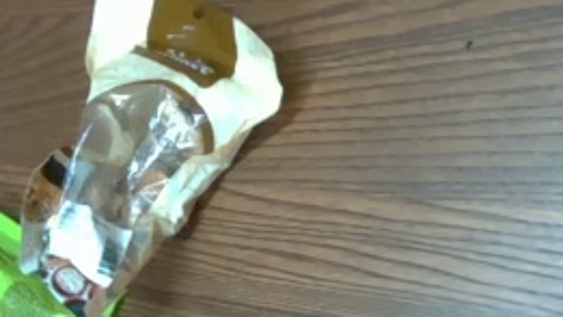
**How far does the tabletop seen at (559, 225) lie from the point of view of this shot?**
35.7 centimeters

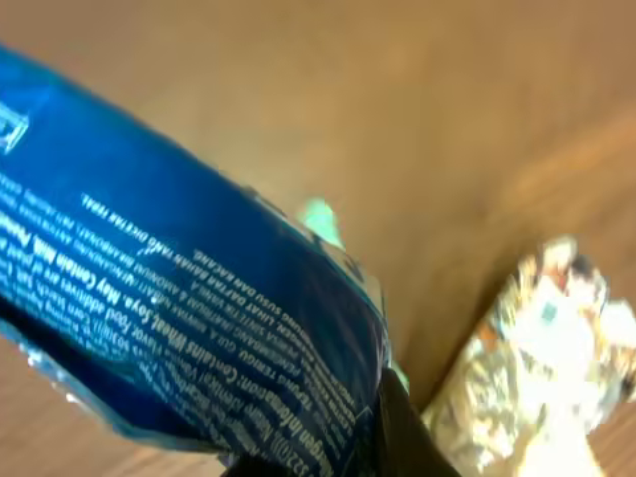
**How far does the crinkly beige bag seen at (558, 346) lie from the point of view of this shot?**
25.1 centimeters

